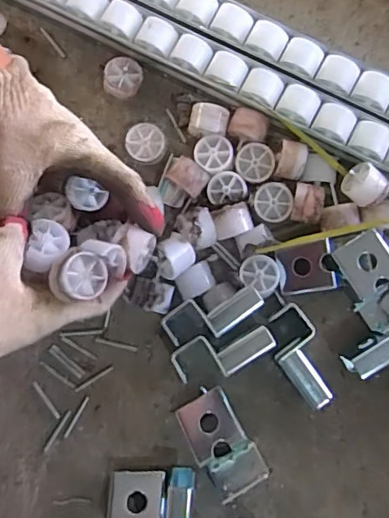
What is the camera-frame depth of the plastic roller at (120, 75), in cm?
48.9
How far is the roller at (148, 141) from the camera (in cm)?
48.0
